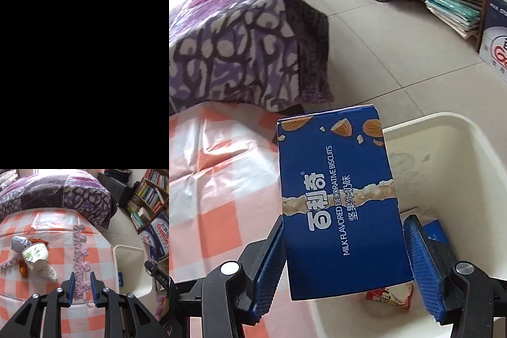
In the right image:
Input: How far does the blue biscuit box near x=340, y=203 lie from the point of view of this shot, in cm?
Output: ~11.1 cm
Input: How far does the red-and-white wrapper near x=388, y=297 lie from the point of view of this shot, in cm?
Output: ~36.2 cm
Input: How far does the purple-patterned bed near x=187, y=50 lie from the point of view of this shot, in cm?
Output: ~36.1 cm
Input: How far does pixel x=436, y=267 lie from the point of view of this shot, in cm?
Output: ~7.6 cm
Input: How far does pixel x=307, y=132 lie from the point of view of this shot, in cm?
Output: ~12.5 cm
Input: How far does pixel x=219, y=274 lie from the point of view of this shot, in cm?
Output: ~7.2 cm
